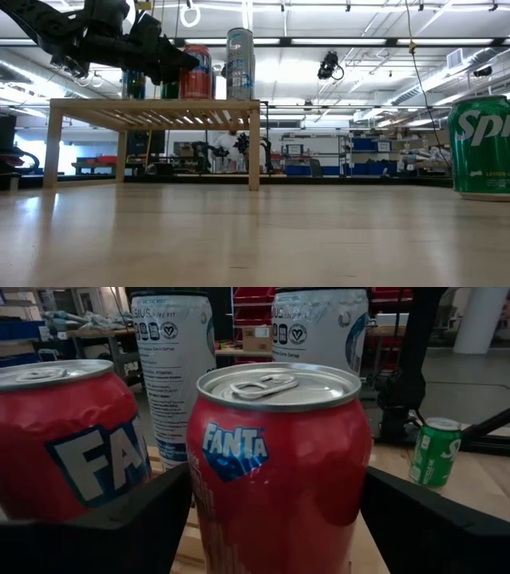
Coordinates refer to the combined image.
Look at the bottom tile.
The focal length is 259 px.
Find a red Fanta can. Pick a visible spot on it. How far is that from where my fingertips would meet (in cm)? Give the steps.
Where the fingertips would meet: pixel (281, 477), depth ≈ 11.0 cm
Red Fanta can: pixel (278, 463), depth ≈ 7.0 cm
Forward = object depth − fingertip depth = 7.0 − 11.0 = -4.0 cm
Right of the fingertips ≈ -0.4 cm
Down from the fingertips ≈ -1.1 cm
Total distance = √(forward² + right² + down²) = √((-4.0)² + (-0.4)² + (-1.1)²) = 4.2 cm
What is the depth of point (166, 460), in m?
0.214
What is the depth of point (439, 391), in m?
3.756
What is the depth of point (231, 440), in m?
0.072
